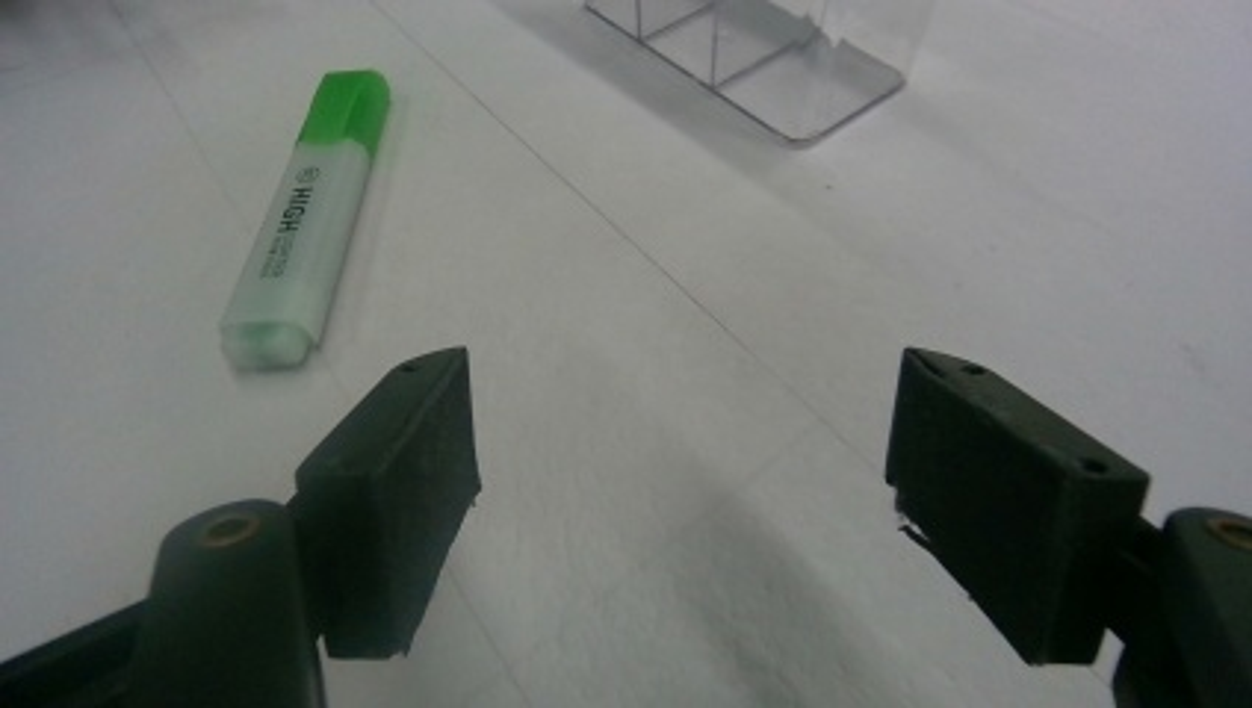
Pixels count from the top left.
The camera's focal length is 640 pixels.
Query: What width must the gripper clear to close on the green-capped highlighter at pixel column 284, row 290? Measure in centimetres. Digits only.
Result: 2.4
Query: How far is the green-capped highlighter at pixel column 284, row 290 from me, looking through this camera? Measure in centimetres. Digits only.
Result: 17.6
